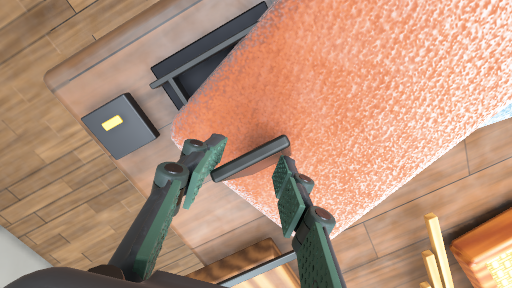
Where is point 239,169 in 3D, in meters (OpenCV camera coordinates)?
(-0.012, 0.018, 0.150)

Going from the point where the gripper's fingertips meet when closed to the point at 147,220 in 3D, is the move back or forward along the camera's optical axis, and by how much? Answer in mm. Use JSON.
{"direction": "back", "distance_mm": 95}

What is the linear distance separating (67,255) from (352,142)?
180.0 cm

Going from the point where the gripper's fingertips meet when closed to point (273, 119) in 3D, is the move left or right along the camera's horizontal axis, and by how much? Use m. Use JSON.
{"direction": "right", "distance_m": 0.029}

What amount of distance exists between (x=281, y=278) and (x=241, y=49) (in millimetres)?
409

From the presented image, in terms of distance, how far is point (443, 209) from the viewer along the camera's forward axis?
44.7cm

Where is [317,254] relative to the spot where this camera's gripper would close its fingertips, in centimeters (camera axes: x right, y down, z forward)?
(3.4, 3.0, -7.4)

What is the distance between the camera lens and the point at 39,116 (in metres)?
1.022

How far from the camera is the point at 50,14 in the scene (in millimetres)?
881

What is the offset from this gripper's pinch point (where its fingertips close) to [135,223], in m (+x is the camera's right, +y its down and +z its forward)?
(-0.038, 0.011, -0.089)

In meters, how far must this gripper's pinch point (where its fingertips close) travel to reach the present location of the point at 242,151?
0.124

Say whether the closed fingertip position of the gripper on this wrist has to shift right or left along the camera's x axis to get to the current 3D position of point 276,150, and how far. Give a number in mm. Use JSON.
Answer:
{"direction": "right", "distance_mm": 20}

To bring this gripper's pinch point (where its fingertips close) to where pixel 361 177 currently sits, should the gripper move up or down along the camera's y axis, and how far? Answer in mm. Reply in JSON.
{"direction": "down", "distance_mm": 32}

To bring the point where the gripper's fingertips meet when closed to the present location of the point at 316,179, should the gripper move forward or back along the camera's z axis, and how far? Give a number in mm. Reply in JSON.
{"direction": "forward", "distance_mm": 148}

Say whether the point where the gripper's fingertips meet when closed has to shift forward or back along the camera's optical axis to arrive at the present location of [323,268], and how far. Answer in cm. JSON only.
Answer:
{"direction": "back", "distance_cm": 8.4}

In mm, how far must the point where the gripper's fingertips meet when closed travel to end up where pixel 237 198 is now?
249

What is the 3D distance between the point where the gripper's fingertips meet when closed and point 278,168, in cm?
2.9

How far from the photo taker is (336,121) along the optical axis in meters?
0.287

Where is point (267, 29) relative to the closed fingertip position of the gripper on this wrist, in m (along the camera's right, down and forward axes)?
(0.020, -0.150, 0.077)

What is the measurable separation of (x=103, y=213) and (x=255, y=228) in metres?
1.217
